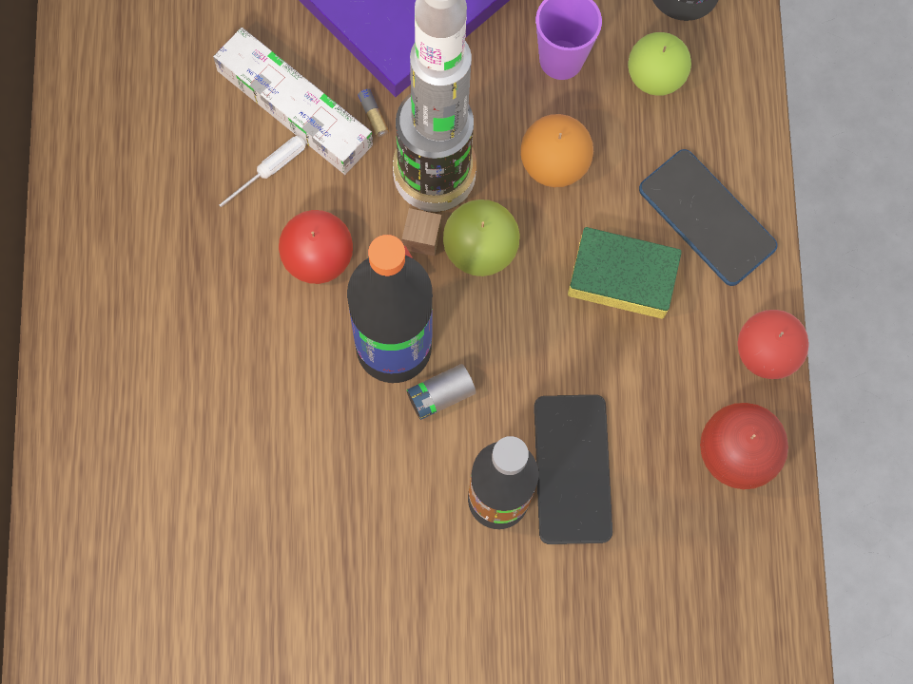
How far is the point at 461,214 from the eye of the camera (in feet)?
5.128

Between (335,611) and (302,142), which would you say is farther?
(302,142)

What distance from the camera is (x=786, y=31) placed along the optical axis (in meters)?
2.365

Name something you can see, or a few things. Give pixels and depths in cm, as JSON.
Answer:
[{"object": "can", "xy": [439, 100], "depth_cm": 139.8}, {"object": "screwdriver", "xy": [275, 161], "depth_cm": 162.4}]

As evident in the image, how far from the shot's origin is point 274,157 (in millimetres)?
1624

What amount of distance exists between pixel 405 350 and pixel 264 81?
34.9 cm

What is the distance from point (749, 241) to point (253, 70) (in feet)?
1.760

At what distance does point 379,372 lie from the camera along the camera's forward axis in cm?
155.0

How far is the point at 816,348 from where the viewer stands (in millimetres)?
2239

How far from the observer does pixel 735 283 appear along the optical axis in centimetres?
160.8

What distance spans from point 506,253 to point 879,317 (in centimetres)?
88.4

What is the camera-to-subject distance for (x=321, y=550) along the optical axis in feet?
5.044

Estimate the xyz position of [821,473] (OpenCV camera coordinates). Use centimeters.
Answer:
(50.3, 18.2, 219.2)

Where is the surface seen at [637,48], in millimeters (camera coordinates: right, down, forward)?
(186, -301, 1628)

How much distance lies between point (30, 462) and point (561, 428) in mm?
521

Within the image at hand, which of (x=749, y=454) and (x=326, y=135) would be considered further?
(x=326, y=135)

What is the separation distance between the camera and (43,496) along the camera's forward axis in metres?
1.546
